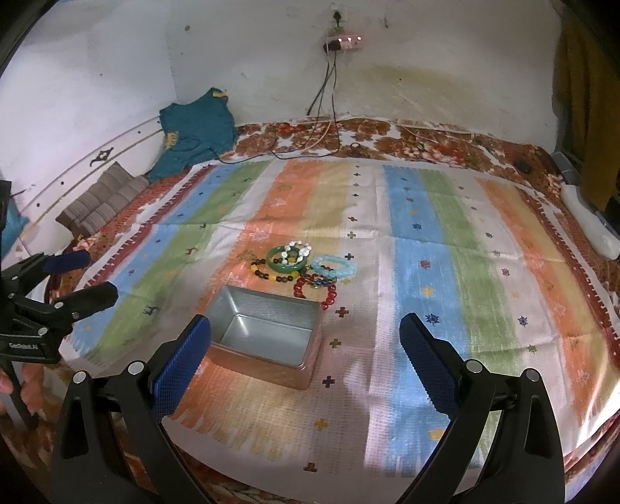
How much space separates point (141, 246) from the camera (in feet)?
1.646

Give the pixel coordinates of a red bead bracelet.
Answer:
(315, 291)

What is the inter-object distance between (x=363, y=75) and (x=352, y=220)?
79.8 centimetres

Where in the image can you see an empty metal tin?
(267, 335)

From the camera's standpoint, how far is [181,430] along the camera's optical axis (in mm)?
185

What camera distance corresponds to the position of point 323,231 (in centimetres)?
48.5

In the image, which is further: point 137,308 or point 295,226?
point 295,226

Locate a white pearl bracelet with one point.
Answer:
[297, 249]

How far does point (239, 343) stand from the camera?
309 mm

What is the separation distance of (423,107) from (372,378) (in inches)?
42.88

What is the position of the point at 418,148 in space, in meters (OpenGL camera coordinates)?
(0.426, 0.408, -0.796)

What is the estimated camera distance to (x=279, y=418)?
224mm

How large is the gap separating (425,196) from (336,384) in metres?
0.521

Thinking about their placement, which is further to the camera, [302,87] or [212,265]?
[302,87]

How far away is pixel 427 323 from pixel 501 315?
0.148 m

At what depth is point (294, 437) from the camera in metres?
0.203

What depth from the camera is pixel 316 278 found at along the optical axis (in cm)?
39.8

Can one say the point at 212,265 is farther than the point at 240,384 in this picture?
Yes

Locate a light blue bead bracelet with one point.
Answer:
[334, 267]

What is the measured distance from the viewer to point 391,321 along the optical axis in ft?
1.046

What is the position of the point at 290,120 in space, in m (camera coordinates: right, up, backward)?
(-0.090, 0.649, -1.039)
